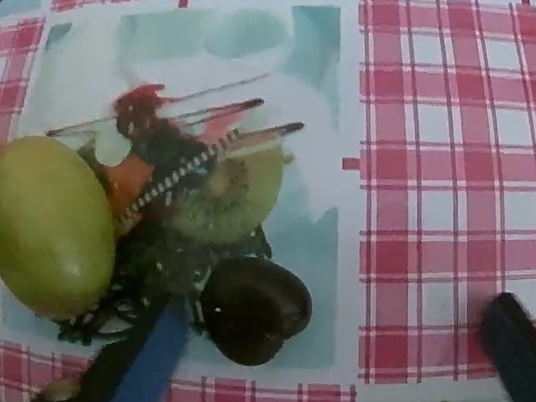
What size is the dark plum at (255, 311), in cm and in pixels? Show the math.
Physical size ~ 2.5 cm
Opposite edges: (213, 267), (285, 342)
Size in pixels = sqrt((285 - 213)**2 + (342 - 267)**2) = 104 px
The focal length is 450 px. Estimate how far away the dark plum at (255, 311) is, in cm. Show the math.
Distance from the camera = focal length * physical size / size in pixels = 450 * 2.5 / 104 = 10.8 cm
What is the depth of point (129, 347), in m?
0.082
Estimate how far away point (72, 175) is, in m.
0.101
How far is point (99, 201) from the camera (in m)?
0.106
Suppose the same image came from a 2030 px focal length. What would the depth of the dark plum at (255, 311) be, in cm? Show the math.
Distance from the camera = focal length * physical size / size in pixels = 2030 * 2.5 / 104 = 48.8 cm
